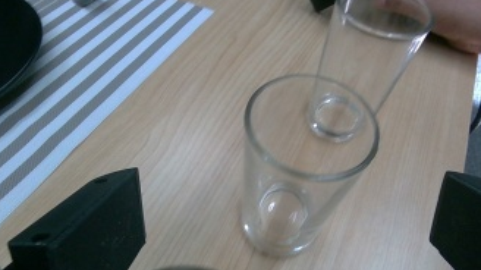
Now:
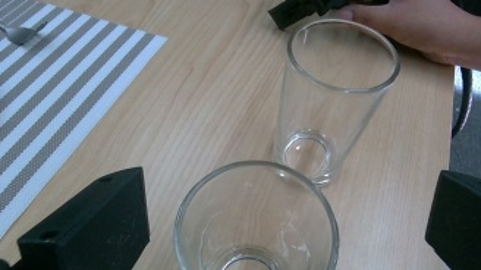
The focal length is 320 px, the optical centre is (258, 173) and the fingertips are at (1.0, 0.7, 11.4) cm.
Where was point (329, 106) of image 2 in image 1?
[366, 63]
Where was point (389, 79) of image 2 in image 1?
[425, 29]
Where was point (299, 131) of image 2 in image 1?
[332, 95]
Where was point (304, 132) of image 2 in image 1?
[336, 96]
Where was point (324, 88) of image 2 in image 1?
[367, 35]
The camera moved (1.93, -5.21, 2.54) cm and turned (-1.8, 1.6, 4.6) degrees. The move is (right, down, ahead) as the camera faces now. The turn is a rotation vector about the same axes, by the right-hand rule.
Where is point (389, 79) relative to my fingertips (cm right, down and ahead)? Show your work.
Same point in image 1: (425, 29)
Lens distortion: small
With the camera's turn undone = (425, 29) rotated by (1.8, -1.6, -4.6) degrees = (404, 6)
Parallax in y = 6 - 79 = -73 px
Pixels from centre = 6 - 173 = -167 px
Depth = (focal length × move down - pixels from centre × move ahead) / parallax = (320 × (-5.21) - (-167) × 2.54) / (-73) = (-1667.2 - (-424.18)) / (-73) = -1243.02 / (-73) = 17.0 cm
Right of the camera = (x - centre x) × depth / focal length = (389 - 258) × 17.0 / 320 = 7.0 cm
Down from the camera = (y - centre y) × depth / focal length = (79 - 173) × 17.0 / 320 = -5.0 cm
From the fingertips = (right, down, depth) - fingertips = (7.0, -5.0, 17.0) - (1.0, 0.7, 11.4) = (6.0, -5.7, 5.6) cm
Would closing now pinch that exact spot? no
